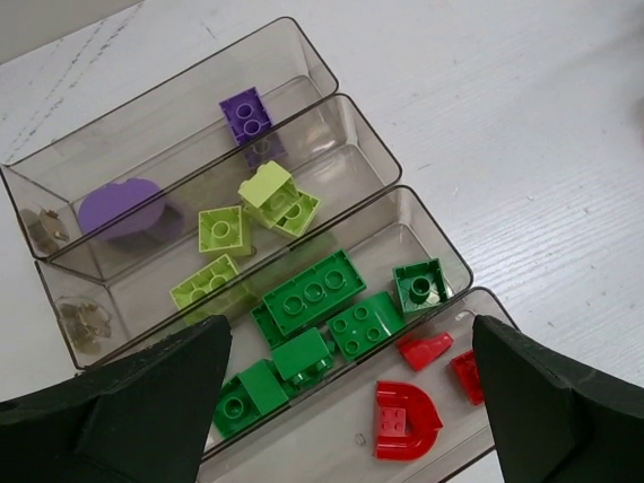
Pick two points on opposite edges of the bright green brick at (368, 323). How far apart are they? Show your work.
Real size ≈ 4.5 cm
Opposite edges: (336, 343), (395, 307)
Apparent size = √((395 − 336)² + (343 − 307)²) = 69 px
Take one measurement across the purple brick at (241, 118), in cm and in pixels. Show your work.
Real size ≈ 2.9 cm
Opposite edges: (229, 124), (264, 108)
Apparent size = √((264 − 229)² + (124 − 108)²) = 38 px
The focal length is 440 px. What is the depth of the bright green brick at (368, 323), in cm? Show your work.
Depth = focal length × real size ÷ apparent size = 440 × 4.5 ÷ 69 = 28.7 cm
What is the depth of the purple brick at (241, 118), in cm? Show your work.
Depth = focal length × real size ÷ apparent size = 440 × 2.9 ÷ 38 = 33.6 cm
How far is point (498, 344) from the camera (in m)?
0.12
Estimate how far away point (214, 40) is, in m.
0.38
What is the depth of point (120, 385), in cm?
8.8
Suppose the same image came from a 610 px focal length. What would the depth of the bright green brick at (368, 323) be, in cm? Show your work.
Depth = focal length × real size ÷ apparent size = 610 × 4.5 ÷ 69 = 39.8 cm
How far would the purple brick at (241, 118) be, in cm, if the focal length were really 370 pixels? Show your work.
Depth = focal length × real size ÷ apparent size = 370 × 2.9 ÷ 38 = 28.2 cm
